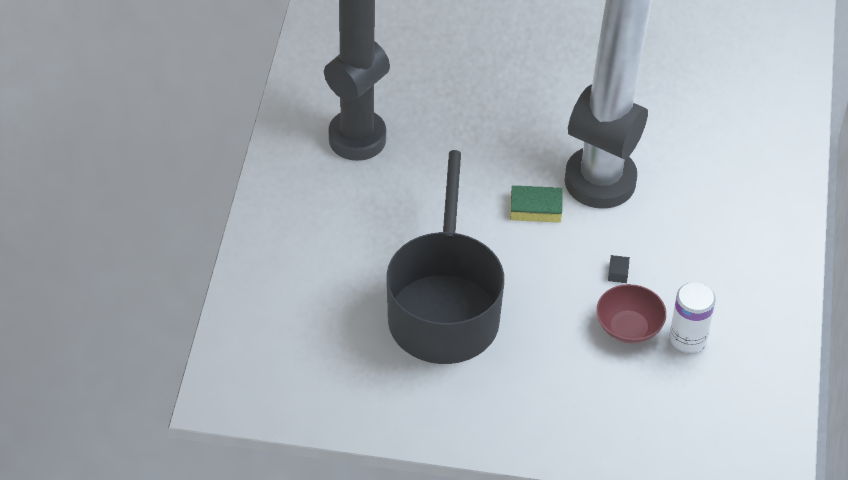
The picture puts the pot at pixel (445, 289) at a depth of 3.66 m.
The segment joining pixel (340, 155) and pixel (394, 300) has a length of 0.45 m.
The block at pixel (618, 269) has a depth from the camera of 3.67 m.
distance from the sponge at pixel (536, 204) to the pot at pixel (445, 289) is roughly 0.24 m
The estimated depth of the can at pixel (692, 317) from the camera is 3.50 m.
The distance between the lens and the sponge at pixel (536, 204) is 3.76 m.
